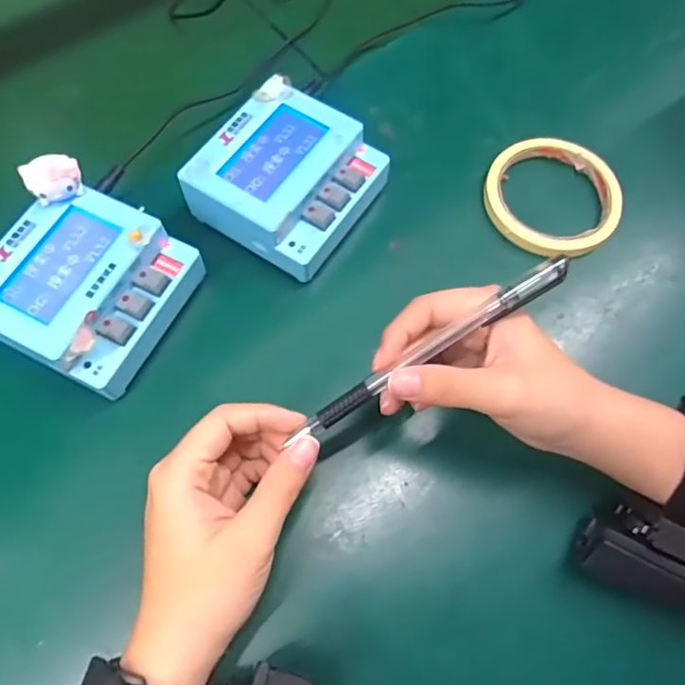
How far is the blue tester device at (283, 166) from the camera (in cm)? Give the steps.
Edges: (338, 110), (235, 242)
Real size parallel to the image plane ≈ 11.0 cm
Size in the image = √((338 - 235)² + (242 - 110)²) = 167 px
Focal length ≈ 560 px
Depth = focal length · real size / size in the image = 560 · 11.0 / 167 = 36.9 cm
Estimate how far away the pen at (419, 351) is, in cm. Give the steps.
Edges: (284, 443), (568, 265)
Real size parallel to the image plane ≈ 16.1 cm
Size in the image = √((568 - 284)² + (443 - 265)²) = 335 px
Depth = focal length · real size / size in the image = 560 · 16.1 / 335 = 26.9 cm
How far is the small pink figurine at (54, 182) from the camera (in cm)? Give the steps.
Edges: (19, 176), (82, 177)
Real size parallel to the image plane ≈ 3.6 cm
Size in the image = √((82 - 19)² + (177 - 176)²) = 63 px
Depth = focal length · real size / size in the image = 560 · 3.6 / 63 = 32.0 cm
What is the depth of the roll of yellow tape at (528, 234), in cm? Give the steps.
Edges: (482, 197), (623, 197)
Real size parallel to the image plane ≈ 9.8 cm
Size in the image = 623 - 482 = 141 px
Depth = focal length · real size / size in the image = 560 · 9.8 / 141 = 38.9 cm
